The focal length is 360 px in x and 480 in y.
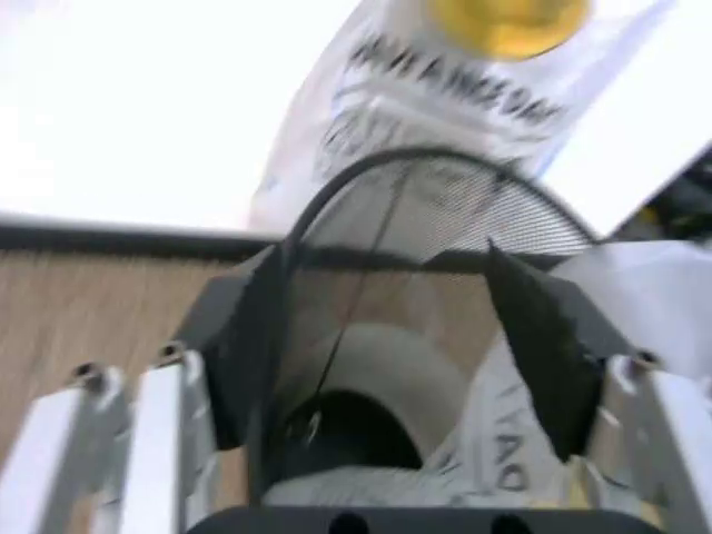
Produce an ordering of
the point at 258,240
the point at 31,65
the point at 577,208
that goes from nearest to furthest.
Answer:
the point at 31,65 < the point at 258,240 < the point at 577,208

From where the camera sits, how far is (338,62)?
0.320m

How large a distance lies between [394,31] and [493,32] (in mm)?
93

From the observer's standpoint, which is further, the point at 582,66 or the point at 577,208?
the point at 577,208

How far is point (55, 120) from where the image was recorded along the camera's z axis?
1.085 feet

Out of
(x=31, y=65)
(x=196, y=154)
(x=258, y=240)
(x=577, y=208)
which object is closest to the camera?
(x=31, y=65)

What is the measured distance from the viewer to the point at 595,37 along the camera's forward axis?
0.348m

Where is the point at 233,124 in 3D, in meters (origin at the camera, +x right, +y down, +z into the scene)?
(-0.126, -0.114, 0.373)

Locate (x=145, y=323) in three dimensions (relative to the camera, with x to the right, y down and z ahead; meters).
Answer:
(-0.280, 0.053, 0.478)

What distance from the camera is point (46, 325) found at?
0.443m

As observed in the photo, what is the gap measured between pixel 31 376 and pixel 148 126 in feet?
0.910

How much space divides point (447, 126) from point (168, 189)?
31.5 cm

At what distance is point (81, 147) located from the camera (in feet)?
1.157

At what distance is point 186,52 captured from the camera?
31.7 cm

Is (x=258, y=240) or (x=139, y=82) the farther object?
(x=258, y=240)

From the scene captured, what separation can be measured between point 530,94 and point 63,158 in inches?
18.77

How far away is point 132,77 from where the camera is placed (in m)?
0.321

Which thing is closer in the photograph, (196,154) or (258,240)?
(196,154)

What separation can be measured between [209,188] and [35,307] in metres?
0.254

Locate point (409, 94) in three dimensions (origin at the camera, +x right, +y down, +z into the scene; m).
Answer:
(0.054, -0.130, 0.354)

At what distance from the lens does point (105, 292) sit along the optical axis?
0.474m

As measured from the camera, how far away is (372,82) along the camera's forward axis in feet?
1.111

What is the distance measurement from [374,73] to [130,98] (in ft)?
0.746
